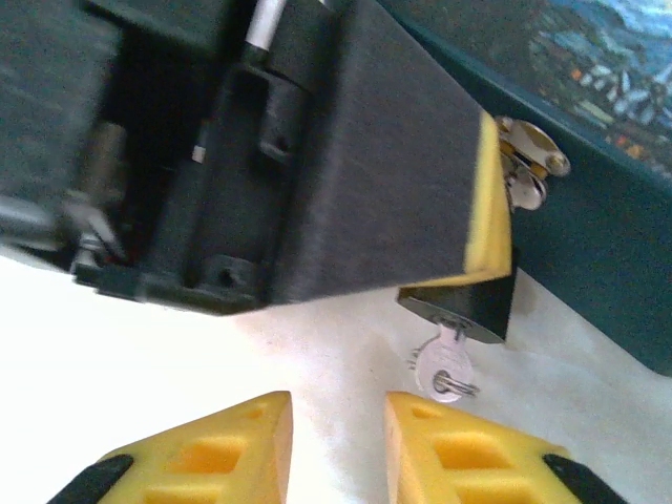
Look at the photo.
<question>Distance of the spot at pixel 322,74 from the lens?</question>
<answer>0.077 m</answer>
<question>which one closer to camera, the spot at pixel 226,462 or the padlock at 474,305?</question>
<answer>the spot at pixel 226,462</answer>
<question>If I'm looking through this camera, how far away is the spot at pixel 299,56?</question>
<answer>0.075 m</answer>
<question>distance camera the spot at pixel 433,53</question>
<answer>0.113 m</answer>
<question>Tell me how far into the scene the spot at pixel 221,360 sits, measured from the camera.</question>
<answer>0.157 m</answer>
